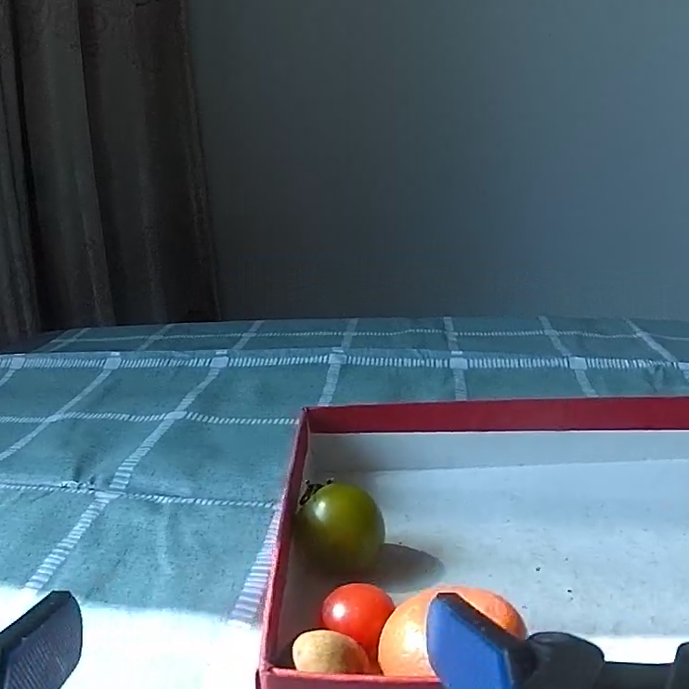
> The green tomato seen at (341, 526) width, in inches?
1.4 in
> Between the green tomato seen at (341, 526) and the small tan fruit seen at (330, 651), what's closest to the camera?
the small tan fruit
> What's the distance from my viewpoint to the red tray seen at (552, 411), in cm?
32.4 cm
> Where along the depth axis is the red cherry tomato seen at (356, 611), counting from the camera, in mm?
208 mm
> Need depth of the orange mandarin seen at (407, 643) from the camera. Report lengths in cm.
18.3 cm
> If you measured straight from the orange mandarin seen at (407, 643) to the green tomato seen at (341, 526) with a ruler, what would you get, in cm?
7.2 cm
